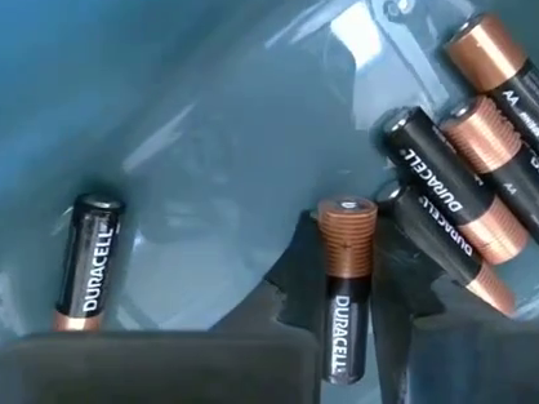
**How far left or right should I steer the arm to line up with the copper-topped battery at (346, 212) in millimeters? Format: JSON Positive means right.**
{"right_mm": 2}

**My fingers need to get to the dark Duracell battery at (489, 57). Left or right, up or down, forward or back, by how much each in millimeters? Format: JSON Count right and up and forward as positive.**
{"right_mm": 38, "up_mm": 47, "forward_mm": 9}

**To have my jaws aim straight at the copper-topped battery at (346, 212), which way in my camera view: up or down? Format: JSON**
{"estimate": "up"}

